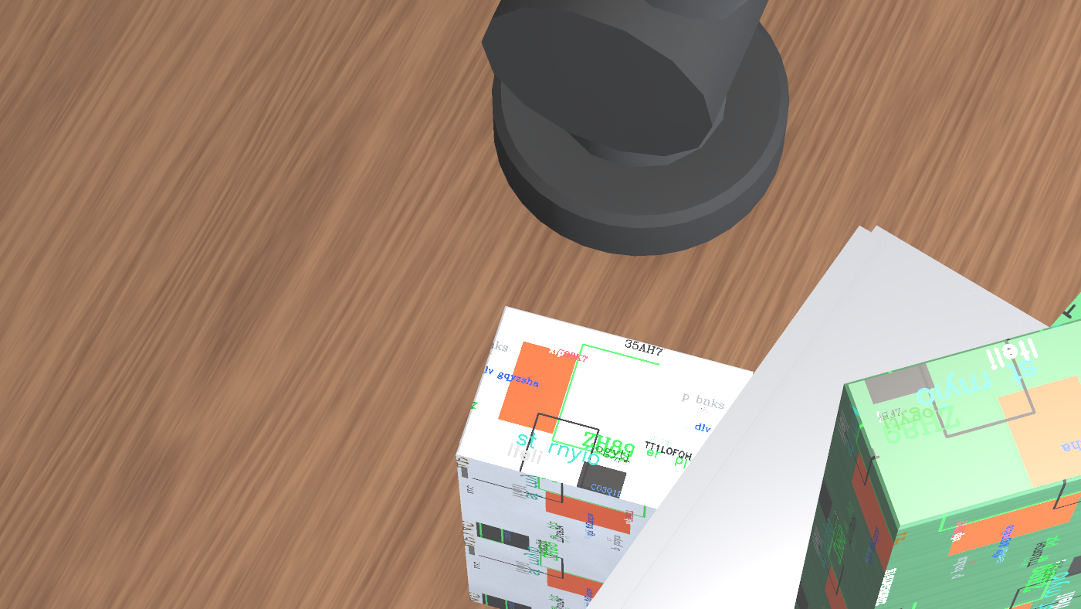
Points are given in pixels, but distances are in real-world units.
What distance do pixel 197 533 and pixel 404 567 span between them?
89mm

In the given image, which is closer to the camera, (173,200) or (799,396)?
(799,396)

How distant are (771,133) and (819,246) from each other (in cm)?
5.6

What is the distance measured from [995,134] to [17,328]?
44.0 cm

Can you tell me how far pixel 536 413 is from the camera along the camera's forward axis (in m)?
1.019

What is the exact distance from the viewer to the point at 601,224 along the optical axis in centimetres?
120.0

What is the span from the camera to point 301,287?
1221 mm

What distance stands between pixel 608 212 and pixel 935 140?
16.0cm

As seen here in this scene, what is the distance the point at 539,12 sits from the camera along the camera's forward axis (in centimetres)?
108.5

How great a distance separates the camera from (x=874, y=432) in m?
0.701

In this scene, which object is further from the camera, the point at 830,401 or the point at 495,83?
the point at 495,83

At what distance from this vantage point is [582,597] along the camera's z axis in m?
1.114

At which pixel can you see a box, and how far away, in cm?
[574,454], 101.2 cm

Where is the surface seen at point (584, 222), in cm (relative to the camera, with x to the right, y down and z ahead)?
(1.9, -3.5, 120.3)

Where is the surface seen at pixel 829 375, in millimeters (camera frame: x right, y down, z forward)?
(94, 23, 913)

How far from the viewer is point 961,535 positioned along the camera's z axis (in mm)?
709

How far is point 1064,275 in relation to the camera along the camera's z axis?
1.220m
